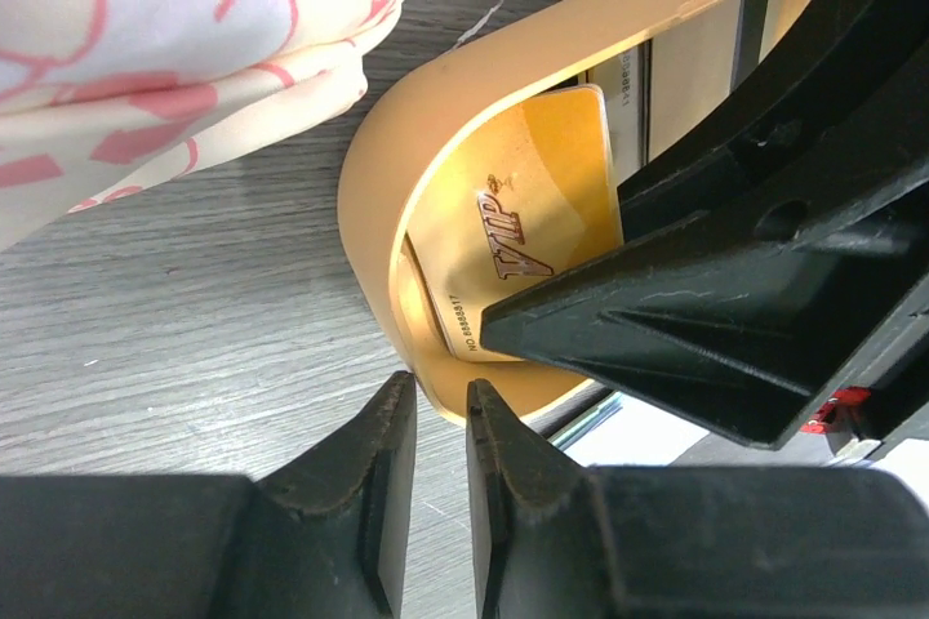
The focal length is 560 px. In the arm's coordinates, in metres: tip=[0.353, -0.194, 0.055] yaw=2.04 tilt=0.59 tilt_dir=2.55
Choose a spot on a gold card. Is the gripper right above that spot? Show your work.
Gold card: at (514, 219)
Where the gripper would land: (438, 379)
Offset right in the image: about 0.029 m
Offset up in the image: about 0.036 m
Image right, in the arm's axes = (cos(yaw), sin(yaw)) = (cos(2.04), sin(2.04)) = (-0.452, 0.892)
Image up, in the arm's axes = (-sin(yaw), cos(yaw)) = (-0.892, -0.452)
Move = offset right * image right + offset up * image up = 0.029 * (-0.452, 0.892) + 0.036 * (-0.892, -0.452) = (-0.045, 0.010) m
Goal = tip + move = (0.353, -0.194) + (-0.045, 0.010) = (0.308, -0.184) m
Distance to move = sqrt((-0.045)^2 + 0.010^2) = 0.046 m
Lined up (within 0.02 m)? 0.046 >= 0.02, so no
